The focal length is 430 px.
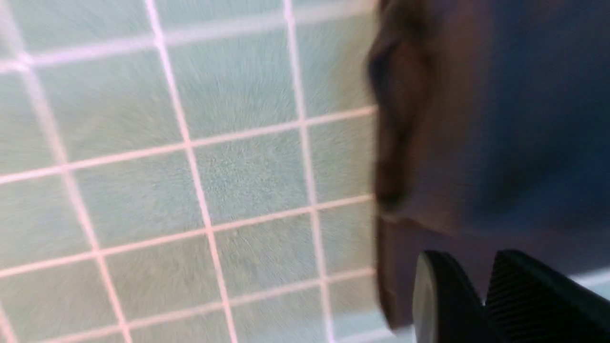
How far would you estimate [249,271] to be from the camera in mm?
213

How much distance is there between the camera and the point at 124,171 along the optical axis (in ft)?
0.603

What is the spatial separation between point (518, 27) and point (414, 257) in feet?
0.353

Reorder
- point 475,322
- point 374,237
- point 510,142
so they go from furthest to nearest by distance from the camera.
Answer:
1. point 374,237
2. point 510,142
3. point 475,322

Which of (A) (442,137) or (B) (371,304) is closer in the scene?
(A) (442,137)

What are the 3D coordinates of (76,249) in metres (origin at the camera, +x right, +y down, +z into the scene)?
(-0.103, 0.033, 0.193)

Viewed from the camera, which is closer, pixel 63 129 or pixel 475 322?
pixel 475 322

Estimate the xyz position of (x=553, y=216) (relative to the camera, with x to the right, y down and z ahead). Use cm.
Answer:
(10.6, 1.7, 18.6)

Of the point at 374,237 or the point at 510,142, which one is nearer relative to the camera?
the point at 510,142

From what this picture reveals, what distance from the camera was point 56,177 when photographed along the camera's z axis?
180 millimetres

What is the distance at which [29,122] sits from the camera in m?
0.169

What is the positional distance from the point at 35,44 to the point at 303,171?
4.57 inches

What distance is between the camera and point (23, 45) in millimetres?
160

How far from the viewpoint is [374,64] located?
0.175m

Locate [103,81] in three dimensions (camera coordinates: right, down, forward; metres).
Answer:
(-0.079, -0.037, 0.169)

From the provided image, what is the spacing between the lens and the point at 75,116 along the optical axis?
0.171 m

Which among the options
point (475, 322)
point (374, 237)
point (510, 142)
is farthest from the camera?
point (374, 237)

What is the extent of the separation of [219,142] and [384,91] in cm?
7.3

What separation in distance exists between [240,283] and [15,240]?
0.100 m

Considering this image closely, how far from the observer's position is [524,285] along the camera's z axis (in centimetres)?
9.8

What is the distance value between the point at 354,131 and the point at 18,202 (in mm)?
147

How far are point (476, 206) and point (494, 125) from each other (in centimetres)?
3.3

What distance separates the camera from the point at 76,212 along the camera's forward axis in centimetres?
18.7
